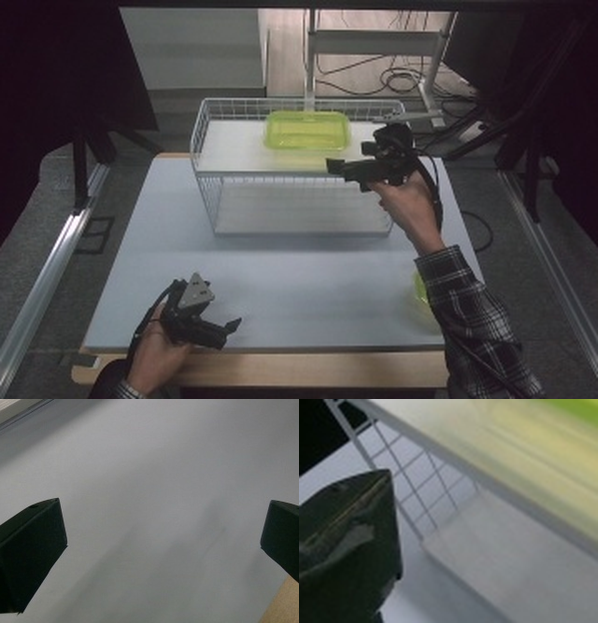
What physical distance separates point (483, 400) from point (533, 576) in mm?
200

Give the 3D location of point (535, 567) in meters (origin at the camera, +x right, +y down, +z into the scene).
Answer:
(0.068, 0.044, 0.383)

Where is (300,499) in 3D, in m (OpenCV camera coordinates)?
(-0.148, -0.014, 0.563)

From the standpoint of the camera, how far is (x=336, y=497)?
0.088 m

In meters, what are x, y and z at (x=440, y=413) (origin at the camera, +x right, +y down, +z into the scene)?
(-0.003, -0.045, 0.234)

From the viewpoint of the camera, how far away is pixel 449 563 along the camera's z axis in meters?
0.417

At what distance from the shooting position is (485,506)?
443 mm

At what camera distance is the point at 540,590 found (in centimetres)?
37.0

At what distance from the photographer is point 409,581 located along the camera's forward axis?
44.0cm

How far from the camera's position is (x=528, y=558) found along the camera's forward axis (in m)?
0.392

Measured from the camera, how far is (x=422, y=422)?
0.769ft

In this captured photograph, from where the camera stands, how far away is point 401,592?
43.6 centimetres

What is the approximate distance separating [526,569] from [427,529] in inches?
4.53

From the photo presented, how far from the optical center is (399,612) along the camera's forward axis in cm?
42.4
